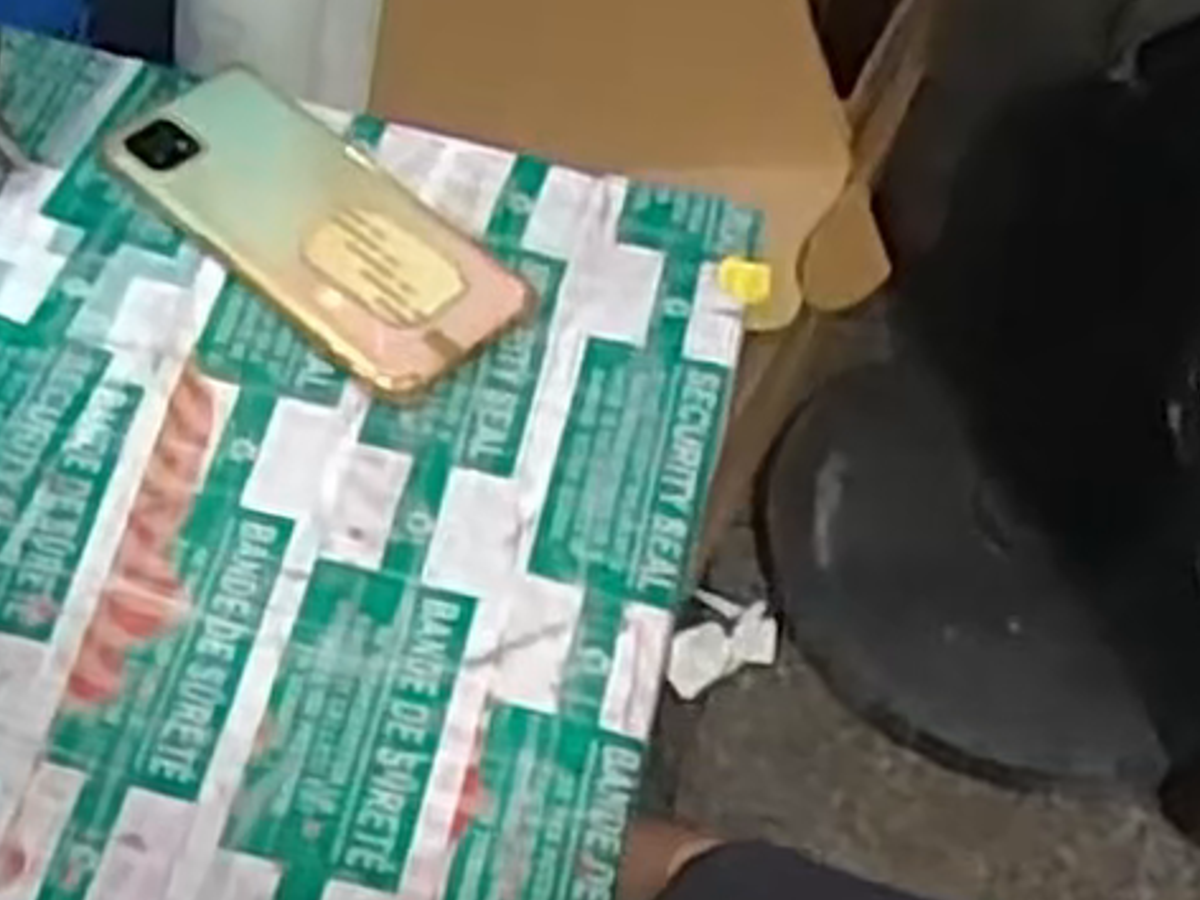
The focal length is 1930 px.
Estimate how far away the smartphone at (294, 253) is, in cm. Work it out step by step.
Edges: (167, 101), (471, 356)
True size parallel to the image plane ≈ 14.8 cm
Apparent size = √((471 − 167)² + (356 − 101)²) = 397 px
Depth = focal length × true size / apparent size = 1930 × 14.8 / 397 = 71.9 cm
